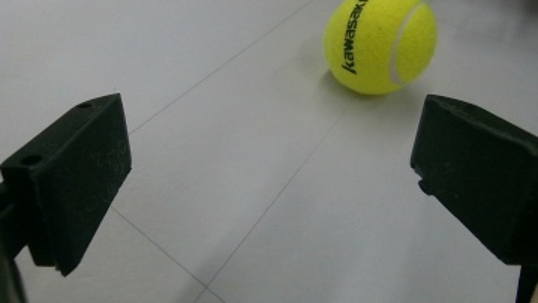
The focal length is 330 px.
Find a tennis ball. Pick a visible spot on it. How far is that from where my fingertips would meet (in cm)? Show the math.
Where the fingertips would meet: at (264, 123), depth ≈ 10.8 cm
Tennis ball: at (381, 29), depth ≈ 17.9 cm
Forward = object depth - fingertip depth = 17.9 - 10.8 = 7.1 cm
Right of the fingertips ≈ 6.8 cm
Down from the fingertips ≈ -5.5 cm
Distance = sqrt(forward^2 + right^2 + down^2) = sqrt(7.1^2 + 6.8^2 + (-5.5)^2) = 11.3 cm
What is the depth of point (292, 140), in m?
0.19
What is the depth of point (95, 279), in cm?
13.3
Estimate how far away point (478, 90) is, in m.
0.23
